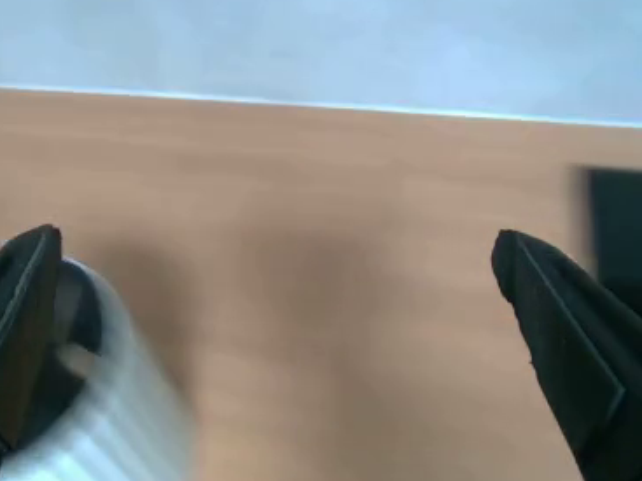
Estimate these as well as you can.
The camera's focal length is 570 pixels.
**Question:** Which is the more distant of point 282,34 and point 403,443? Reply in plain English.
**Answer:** I'd go with point 282,34.

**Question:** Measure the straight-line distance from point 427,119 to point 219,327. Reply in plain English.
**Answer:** Around 14.0 in.

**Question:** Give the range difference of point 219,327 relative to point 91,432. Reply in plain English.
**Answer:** Close to 10.3 in.

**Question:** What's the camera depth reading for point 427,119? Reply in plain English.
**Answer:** Estimated at 28.0 in.

